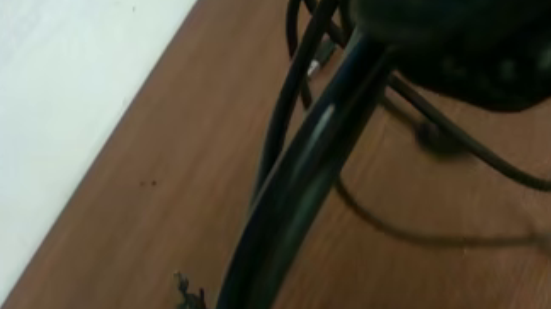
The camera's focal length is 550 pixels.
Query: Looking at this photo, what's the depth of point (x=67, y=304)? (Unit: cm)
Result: It's 41.7 centimetres away.
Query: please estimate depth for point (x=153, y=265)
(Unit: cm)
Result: Somewhere near 39.9 centimetres.
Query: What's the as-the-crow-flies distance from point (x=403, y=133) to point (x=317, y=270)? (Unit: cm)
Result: They're about 10.4 centimetres apart.
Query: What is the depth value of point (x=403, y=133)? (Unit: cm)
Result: That's 36.4 centimetres.
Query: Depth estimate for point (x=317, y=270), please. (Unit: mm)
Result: Roughly 344 millimetres.
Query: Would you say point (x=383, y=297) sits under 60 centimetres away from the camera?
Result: Yes.
